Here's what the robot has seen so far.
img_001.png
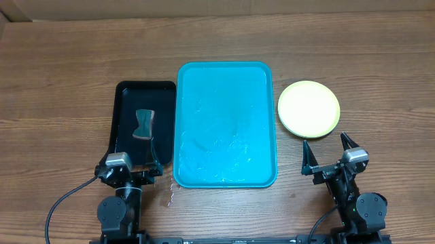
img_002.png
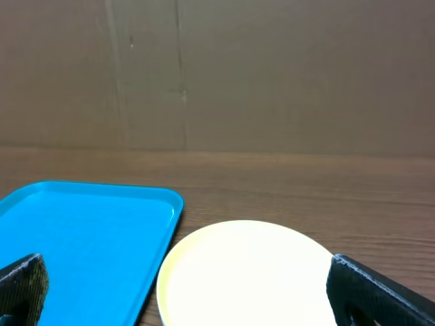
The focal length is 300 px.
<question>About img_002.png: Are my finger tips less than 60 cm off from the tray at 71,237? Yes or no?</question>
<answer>yes</answer>
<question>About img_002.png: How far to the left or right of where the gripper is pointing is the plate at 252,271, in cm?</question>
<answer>7.2 cm right</answer>
